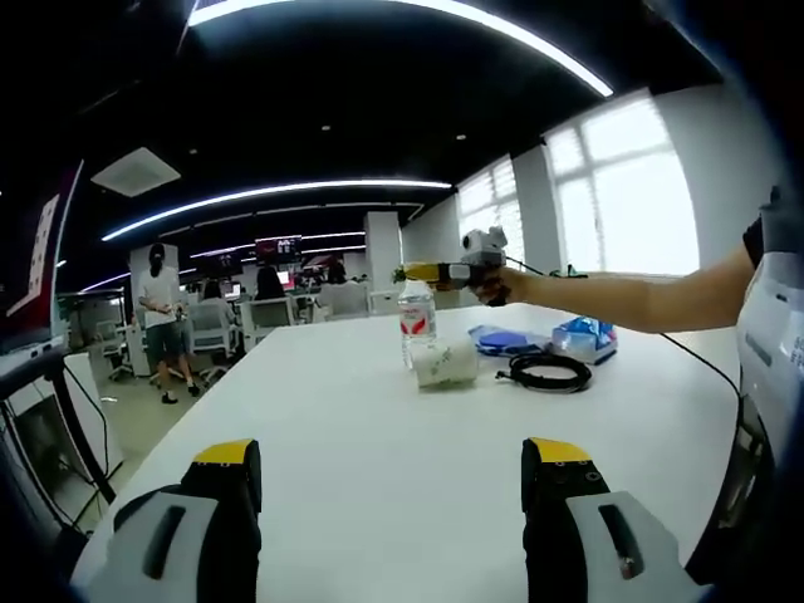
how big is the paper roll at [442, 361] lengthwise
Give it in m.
about 0.09 meters
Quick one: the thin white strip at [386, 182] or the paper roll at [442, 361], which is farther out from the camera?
the thin white strip
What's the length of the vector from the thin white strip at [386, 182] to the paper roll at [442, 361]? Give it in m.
about 4.88 meters
